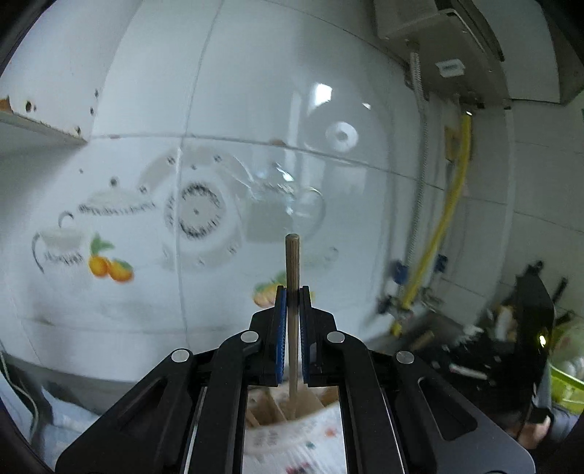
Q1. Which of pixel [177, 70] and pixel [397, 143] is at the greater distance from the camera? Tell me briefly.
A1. Pixel [397, 143] is the more distant one.

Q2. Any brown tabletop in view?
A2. no

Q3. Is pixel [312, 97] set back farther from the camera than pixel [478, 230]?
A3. no

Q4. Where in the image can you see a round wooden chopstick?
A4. [293, 276]

